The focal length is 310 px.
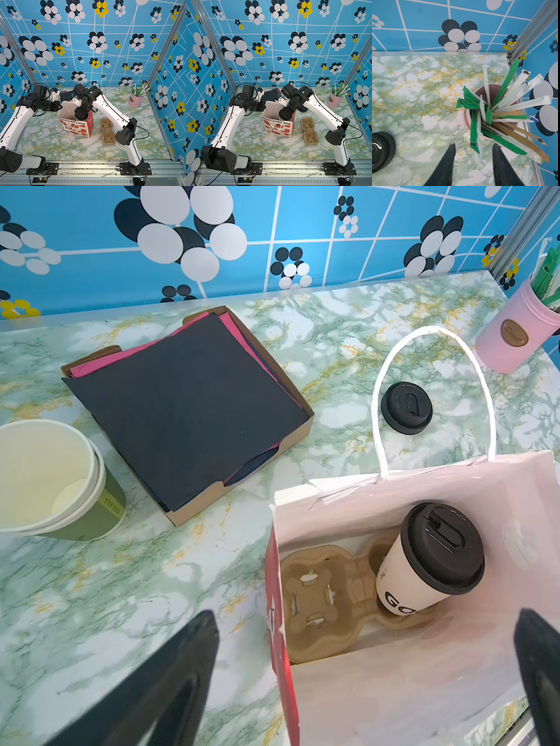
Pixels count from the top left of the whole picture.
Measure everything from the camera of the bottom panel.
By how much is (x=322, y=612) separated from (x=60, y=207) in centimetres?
50.3

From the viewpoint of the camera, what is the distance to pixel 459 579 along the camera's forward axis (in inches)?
9.12

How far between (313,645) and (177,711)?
0.910 ft

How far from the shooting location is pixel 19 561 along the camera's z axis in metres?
0.347

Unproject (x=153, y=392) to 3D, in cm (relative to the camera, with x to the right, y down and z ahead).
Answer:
(-13.6, -8.0, 39.9)

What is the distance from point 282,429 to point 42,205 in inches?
13.16

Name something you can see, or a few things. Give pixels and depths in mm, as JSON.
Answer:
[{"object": "white paper cup", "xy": [421, 574], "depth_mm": 242}, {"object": "black napkin", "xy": [187, 409], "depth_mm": 397}, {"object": "brown carrier", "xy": [318, 607], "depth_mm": 342}, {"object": "open gift bag", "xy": [541, 525], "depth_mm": 227}, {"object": "black lid", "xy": [442, 547], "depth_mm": 242}]

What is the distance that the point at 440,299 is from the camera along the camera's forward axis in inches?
21.64

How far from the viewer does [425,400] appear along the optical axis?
42.6 cm

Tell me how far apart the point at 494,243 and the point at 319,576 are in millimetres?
790

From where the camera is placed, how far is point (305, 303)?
513 mm

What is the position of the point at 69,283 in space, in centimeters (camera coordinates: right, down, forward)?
(-25.9, -22.1, 47.3)

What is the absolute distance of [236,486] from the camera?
0.375 m

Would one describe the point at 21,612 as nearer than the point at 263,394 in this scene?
Yes

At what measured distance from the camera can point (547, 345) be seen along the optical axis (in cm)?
58.9

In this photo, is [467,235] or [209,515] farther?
[467,235]

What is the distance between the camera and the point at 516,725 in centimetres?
34.1

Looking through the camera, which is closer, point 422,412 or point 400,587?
point 400,587
